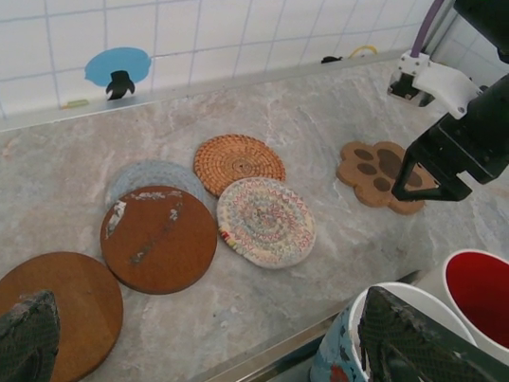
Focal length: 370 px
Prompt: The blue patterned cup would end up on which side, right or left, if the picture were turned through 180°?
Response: Left.

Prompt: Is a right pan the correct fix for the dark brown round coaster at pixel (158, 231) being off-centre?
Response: No.

